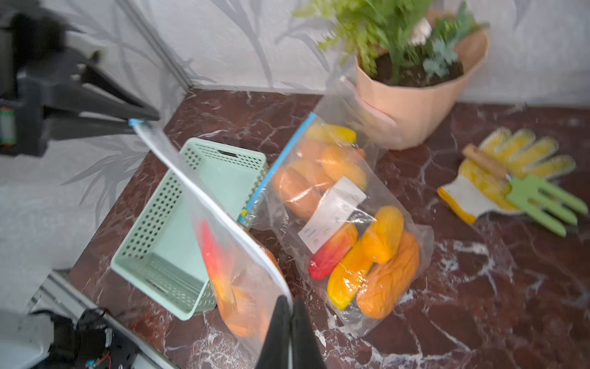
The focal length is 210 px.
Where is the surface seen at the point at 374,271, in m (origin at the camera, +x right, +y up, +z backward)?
(0.144, -0.134, -0.346)

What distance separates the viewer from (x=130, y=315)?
484 mm

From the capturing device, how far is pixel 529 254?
0.345m

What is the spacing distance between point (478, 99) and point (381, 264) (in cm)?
45.1

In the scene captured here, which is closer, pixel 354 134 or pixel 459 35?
pixel 459 35

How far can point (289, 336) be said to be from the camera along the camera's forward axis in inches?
2.86

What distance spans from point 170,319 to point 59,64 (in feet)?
1.560

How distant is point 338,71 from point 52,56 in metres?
0.581

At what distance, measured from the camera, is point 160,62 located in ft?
2.503

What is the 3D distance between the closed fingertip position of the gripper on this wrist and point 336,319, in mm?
344

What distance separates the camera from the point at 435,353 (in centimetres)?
32.4

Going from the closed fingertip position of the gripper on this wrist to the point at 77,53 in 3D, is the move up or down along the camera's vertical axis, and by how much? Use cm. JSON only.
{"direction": "up", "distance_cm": 15.6}

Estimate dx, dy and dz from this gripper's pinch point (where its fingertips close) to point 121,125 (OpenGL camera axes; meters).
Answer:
(-0.157, 0.103, -0.099)

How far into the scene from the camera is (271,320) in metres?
0.077

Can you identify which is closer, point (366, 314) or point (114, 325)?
point (366, 314)

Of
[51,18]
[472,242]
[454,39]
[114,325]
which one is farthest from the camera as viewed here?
[114,325]

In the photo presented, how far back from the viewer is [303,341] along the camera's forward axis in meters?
0.067

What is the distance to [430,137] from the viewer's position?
0.479m

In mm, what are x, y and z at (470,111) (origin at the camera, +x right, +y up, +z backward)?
(423, 160, -480)

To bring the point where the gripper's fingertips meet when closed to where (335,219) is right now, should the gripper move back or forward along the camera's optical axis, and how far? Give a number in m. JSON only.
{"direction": "forward", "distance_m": 0.273}

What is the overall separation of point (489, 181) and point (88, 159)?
1.034 m

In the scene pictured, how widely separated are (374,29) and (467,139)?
30.8 centimetres

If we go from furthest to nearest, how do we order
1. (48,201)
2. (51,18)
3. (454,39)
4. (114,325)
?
(48,201)
(114,325)
(454,39)
(51,18)

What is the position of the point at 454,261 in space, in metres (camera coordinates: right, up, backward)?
(0.295, -0.126, -0.368)

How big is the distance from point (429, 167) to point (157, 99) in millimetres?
905

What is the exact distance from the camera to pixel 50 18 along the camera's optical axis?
158mm

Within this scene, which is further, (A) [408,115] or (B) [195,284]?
(B) [195,284]
